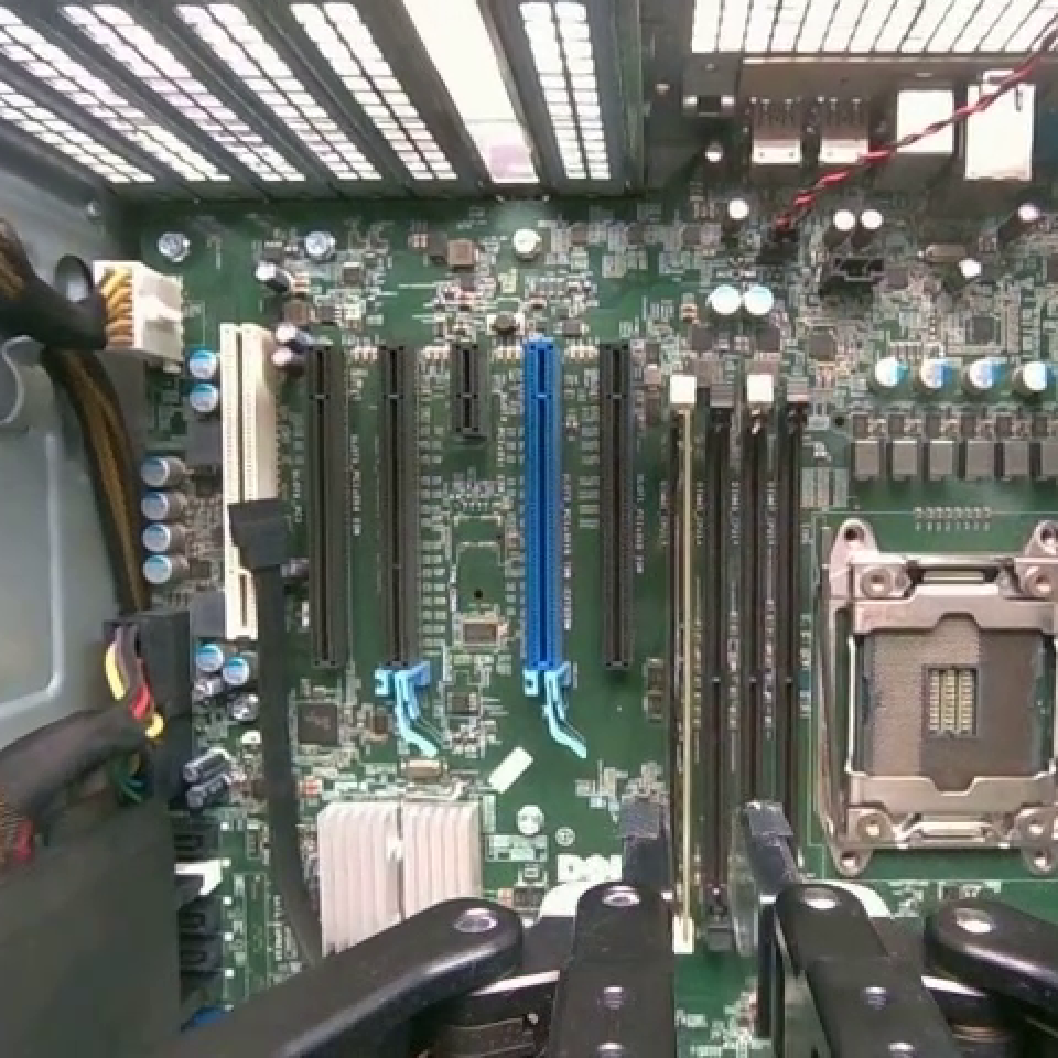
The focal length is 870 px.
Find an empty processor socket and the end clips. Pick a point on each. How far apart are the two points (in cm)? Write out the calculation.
Empty processor socket: pixel (957, 686), depth ≈ 24.8 cm
End clips: pixel (684, 391), depth ≈ 22.7 cm
Gap across the image ≈ 11.3 cm
Depth gap = 24.8 - 22.7 = 2.1 cm
Straight-line distance = √(gap across the image² + depth gap²) = √(11.3² + 2.1²) = 11.5 cm
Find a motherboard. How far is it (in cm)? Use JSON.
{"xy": [481, 552], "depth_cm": 24.9}
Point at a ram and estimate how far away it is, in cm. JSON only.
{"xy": [684, 660], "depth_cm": 24.2}
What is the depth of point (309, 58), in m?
0.168
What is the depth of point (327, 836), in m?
0.241
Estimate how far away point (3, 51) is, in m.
0.165
